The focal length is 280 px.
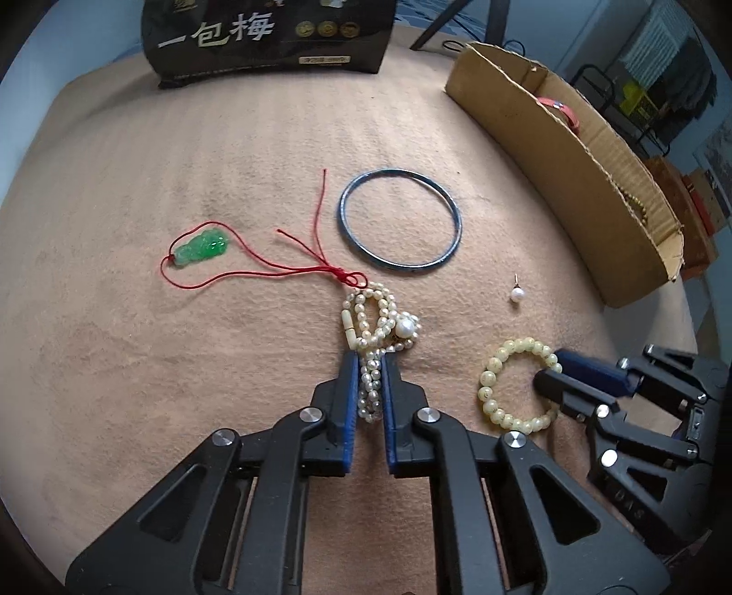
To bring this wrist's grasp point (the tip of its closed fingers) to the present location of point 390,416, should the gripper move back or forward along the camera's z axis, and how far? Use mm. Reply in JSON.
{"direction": "back", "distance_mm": 50}

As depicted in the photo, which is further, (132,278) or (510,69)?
(510,69)

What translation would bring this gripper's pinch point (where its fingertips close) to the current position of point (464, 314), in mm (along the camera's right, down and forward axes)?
(49, -22, 5)

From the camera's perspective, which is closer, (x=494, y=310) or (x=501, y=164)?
(x=494, y=310)

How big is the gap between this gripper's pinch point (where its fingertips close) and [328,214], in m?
0.077

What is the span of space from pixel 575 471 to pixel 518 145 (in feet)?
0.781

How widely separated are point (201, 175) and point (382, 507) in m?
0.199

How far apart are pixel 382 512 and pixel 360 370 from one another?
6.8 cm

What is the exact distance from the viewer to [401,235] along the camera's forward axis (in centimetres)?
14.5

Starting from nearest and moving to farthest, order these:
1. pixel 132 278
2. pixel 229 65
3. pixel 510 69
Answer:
pixel 132 278, pixel 229 65, pixel 510 69

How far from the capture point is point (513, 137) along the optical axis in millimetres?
178

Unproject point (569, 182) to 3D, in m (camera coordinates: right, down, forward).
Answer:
(0.141, -0.074, 0.149)

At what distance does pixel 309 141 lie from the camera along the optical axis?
0.161 metres

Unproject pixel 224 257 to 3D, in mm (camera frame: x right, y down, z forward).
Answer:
(-69, -15, 124)

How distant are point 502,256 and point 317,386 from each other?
0.126m

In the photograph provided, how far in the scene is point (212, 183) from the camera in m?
0.138

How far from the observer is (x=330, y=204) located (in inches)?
5.70

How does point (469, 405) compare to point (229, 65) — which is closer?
point (469, 405)

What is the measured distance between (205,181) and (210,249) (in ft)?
0.158

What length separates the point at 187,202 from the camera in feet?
0.428

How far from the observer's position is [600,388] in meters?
0.109

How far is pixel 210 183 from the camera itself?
0.137m

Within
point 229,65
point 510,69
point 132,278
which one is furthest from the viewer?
point 510,69

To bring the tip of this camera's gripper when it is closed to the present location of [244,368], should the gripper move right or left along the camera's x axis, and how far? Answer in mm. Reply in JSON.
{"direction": "left", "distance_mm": 52}

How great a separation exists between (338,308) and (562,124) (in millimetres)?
183

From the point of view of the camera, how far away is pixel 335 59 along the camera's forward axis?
0.192 meters

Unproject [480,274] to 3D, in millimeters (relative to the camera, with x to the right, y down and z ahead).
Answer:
(62, -8, 146)
